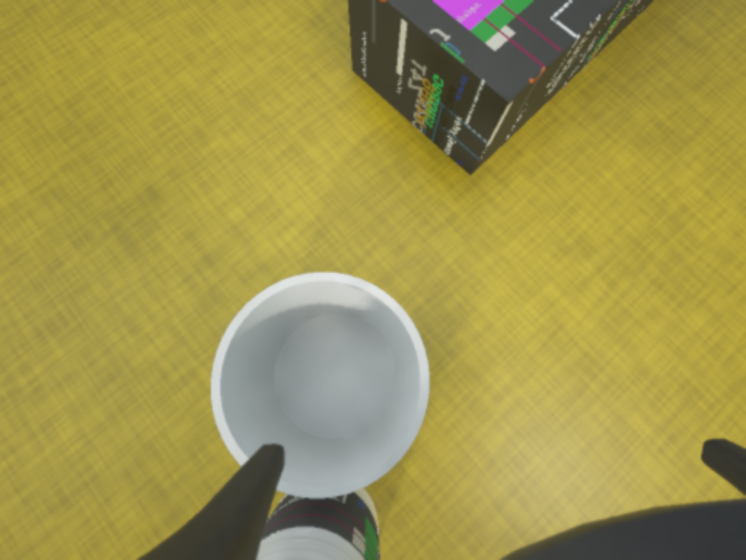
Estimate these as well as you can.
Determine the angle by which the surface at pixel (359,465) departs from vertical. About 4°
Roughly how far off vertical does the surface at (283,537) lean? About 0°
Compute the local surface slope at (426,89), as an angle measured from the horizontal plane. About 90°
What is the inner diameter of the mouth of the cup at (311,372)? About 6 centimeters
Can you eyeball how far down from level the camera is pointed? About 77°
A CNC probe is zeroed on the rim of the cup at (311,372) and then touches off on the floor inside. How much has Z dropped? About 5 centimeters
